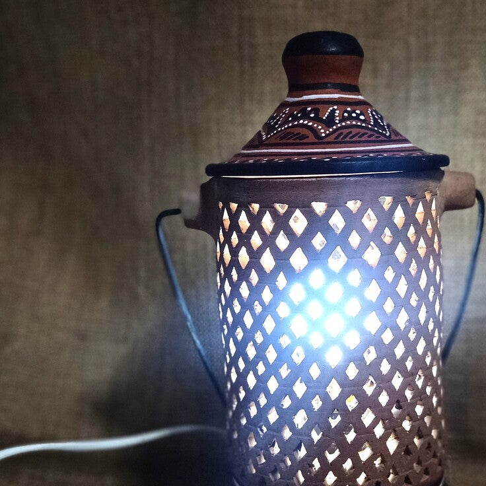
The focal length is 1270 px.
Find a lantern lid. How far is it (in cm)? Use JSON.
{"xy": [326, 121], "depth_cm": 58.2}
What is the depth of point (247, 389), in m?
0.607
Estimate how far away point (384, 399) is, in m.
0.591
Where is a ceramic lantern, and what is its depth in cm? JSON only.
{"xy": [333, 372], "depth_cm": 58.4}
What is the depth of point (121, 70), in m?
0.791
